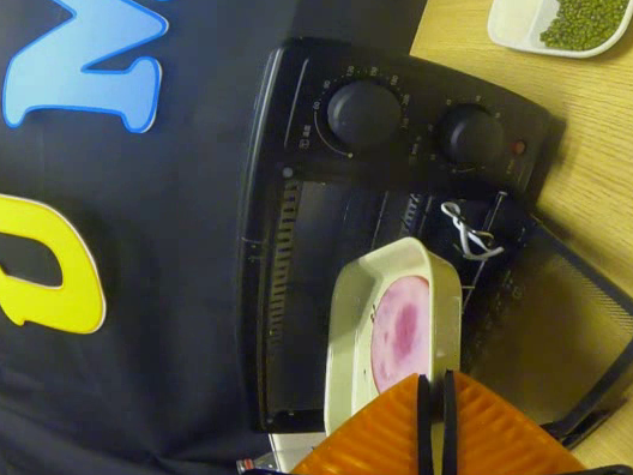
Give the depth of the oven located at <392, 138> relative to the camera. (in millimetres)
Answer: 190 millimetres
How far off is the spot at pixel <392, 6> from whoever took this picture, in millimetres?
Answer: 418 millimetres
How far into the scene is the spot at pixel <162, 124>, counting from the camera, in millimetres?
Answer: 499 millimetres
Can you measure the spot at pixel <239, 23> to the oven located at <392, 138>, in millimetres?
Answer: 372 millimetres
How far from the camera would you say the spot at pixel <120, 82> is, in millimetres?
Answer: 450 millimetres
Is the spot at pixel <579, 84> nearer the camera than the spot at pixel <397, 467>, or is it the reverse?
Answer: the spot at pixel <397, 467>
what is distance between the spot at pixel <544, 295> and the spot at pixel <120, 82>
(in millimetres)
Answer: 561 millimetres
